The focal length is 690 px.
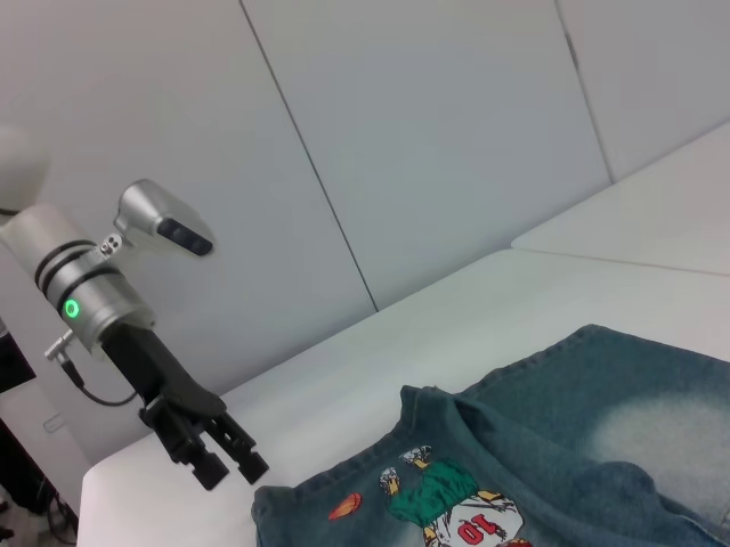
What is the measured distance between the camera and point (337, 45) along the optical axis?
0.84 meters

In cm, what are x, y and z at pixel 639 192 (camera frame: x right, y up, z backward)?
(35.1, 11.0, -91.3)

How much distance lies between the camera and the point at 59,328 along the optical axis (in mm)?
795

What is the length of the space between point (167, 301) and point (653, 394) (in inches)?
22.25

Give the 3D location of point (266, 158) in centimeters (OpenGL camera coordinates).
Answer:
(-12.7, 14.1, -83.6)

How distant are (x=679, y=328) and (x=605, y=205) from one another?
0.40 metres

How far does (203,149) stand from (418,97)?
27.6cm

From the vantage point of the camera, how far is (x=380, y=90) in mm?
863

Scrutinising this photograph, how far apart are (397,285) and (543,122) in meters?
0.30

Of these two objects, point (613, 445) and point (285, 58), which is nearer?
point (613, 445)

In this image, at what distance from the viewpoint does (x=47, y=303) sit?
2.572 ft

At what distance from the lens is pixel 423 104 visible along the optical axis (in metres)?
0.88

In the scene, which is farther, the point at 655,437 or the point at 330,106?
the point at 330,106

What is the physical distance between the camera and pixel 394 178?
0.89 meters

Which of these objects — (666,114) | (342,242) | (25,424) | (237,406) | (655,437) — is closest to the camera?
(655,437)

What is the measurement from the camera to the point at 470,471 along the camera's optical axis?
1.552 feet

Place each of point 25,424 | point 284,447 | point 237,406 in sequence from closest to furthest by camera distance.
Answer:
point 284,447 < point 237,406 < point 25,424

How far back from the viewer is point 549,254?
0.83 meters

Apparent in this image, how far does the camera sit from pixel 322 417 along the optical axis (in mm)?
661

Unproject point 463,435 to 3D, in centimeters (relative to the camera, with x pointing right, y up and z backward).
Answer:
(6.4, -11.1, -47.8)

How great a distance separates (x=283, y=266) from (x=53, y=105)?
12.23 inches

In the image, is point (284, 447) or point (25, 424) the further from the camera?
point (25, 424)

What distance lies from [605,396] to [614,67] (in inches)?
24.08
